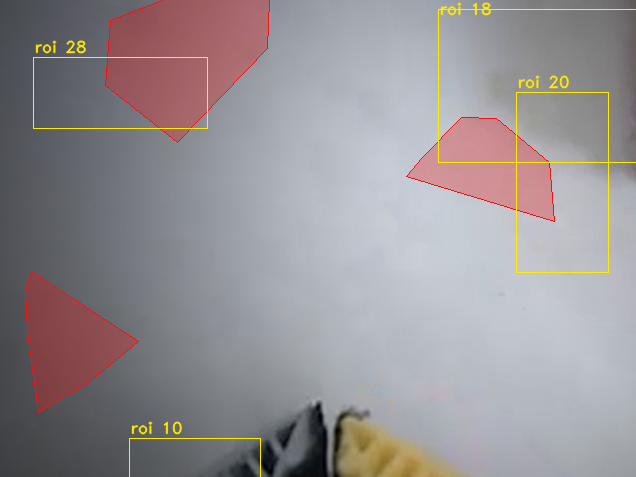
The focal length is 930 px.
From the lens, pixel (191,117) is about 24 centimeters away.
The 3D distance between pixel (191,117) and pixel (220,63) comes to 2 centimeters.
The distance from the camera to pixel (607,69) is 22 centimeters.
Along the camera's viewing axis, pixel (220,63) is 24 centimeters out.
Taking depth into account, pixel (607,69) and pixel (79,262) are 13 centimeters apart.
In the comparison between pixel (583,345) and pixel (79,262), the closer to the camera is pixel (583,345).
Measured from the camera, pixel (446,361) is 19 centimeters away.
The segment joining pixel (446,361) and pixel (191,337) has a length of 6 centimeters.
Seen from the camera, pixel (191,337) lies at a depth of 20 centimeters.
